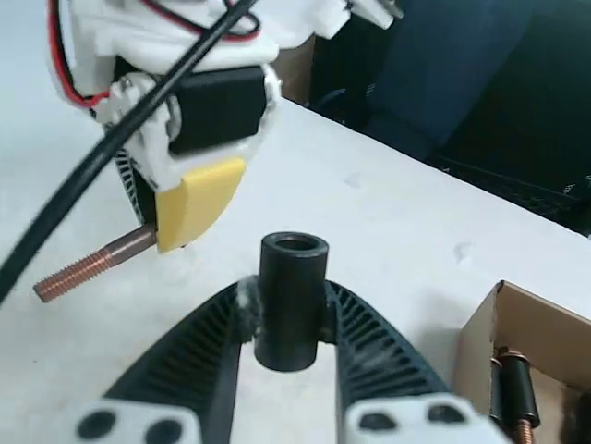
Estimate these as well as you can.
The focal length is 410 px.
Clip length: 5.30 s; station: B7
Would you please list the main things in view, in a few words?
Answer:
Black tube, gripper fingers, robot arm, copper-colored threaded rod, cables, cardboard box, white table
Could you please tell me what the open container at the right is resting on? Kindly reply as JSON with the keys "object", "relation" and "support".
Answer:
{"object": "cardboard box", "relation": "on", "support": "white table"}
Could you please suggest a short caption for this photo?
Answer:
Two robot grippers at work over a white table
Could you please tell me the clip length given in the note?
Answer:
5.30 s
The short black sleeve located at (293, 300) — how long is it?
Answer:
Around 4.2 cm
Is the short black sleeve located at (293, 300)'s width under 4 cm? Write 1 for yes and 0 for no.
Answer:
1
